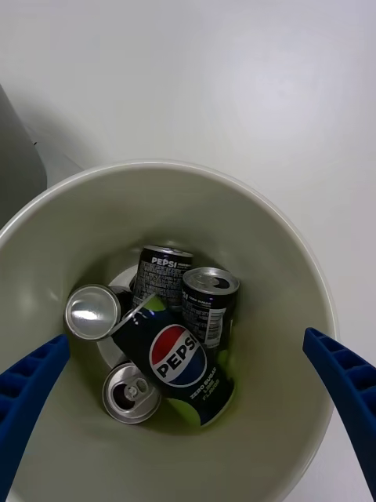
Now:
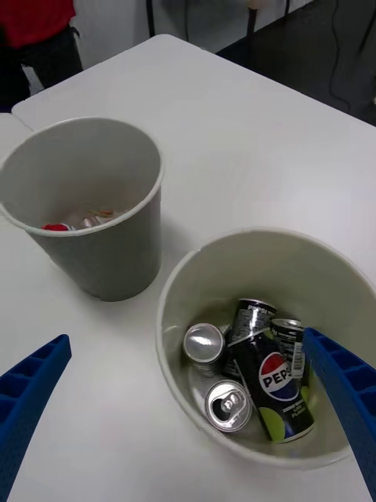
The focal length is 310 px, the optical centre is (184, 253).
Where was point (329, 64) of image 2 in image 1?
out of view
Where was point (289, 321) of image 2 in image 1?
[208, 274]
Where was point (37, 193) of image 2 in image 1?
out of view
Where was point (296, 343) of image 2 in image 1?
[211, 311]
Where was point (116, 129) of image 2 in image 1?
out of view
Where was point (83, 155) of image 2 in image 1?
out of view
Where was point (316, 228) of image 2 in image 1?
[257, 122]
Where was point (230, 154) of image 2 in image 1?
[142, 2]
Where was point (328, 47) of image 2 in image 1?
out of view
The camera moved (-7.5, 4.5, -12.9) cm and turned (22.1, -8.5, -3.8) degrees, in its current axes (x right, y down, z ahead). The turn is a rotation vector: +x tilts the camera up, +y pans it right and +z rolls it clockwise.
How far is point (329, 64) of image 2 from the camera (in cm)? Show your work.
In image 1: out of view, so can't triangulate
Estimated depth ~ 256.3 cm
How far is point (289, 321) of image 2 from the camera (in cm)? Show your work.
In image 1: (208, 274)
Lens distortion: small
With the camera's turn undone = (208, 274) rotated by (-22.1, 8.5, 3.8) degrees = (255, 410)
Disparity in y = 410 - 321 = 89 px
Pixels from centre = 410 - 253 = 157 px
Depth = (focal length * move down - pixels from centre * move ahead) / disparity = (310 * 4.5 - 157 * (-12.9)) / 89 = (1395 - (-2025.3)) / 89 = 3420.3 / 89 = 38.4 cm
